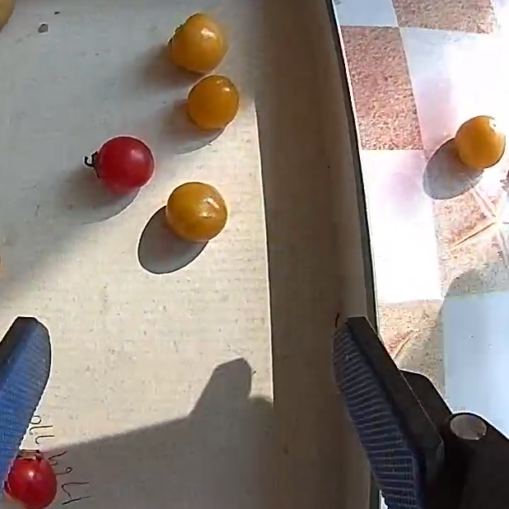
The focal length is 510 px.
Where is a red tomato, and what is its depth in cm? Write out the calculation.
Pixel: (125, 163)
Edges: (100, 183), (146, 146)
Span in the image = √((146 − 100)² + (183 − 146)²) = 59 px
Physical span ≈ 2.4 cm
Depth = focal length × physical span / span in the image = 510 × 2.4 / 59 = 20.7 cm
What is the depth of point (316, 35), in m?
0.21
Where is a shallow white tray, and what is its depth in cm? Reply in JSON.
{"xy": [339, 124], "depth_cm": 19.4}
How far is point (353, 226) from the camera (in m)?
0.18
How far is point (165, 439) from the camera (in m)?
0.18
